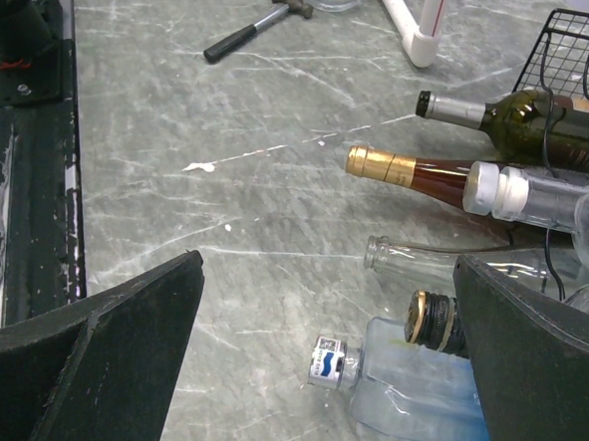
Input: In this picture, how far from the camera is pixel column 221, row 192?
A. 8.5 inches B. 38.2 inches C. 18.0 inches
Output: C
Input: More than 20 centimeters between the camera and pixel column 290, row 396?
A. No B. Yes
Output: B
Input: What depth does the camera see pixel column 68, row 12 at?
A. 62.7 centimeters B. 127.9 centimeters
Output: A
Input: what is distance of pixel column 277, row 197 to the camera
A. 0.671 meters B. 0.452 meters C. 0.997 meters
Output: B
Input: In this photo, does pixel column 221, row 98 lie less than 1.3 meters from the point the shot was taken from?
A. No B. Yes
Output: B
